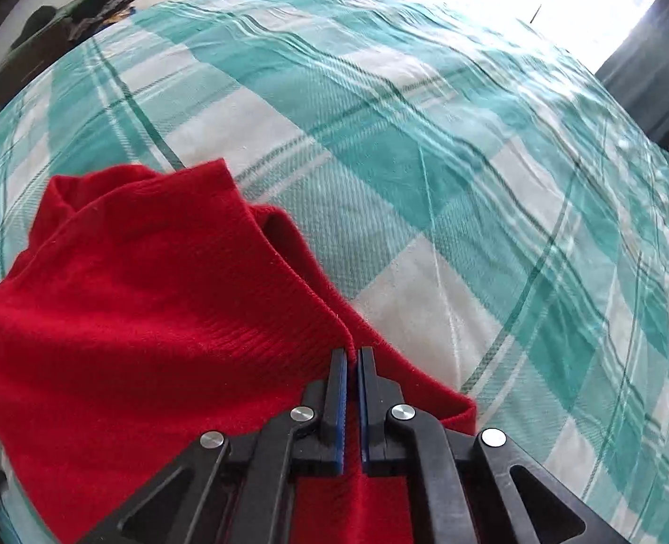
<question>Estimate, in the real 3D scene, the distance from the spot at (316, 120) to the spot at (143, 155). (Unit: inches) Just the number.</question>
<answer>4.9</answer>
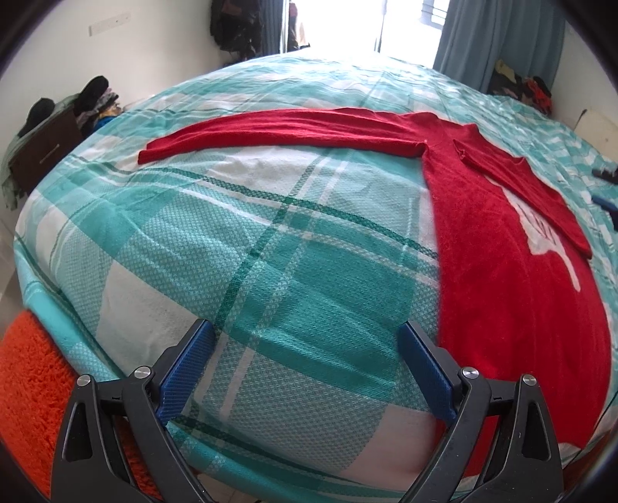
<question>Estimate, in the real 3D scene, the distance from the spot at (138, 267) to the spot at (480, 93). (Unit: inches) Just the number.</question>
<answer>70.3</answer>
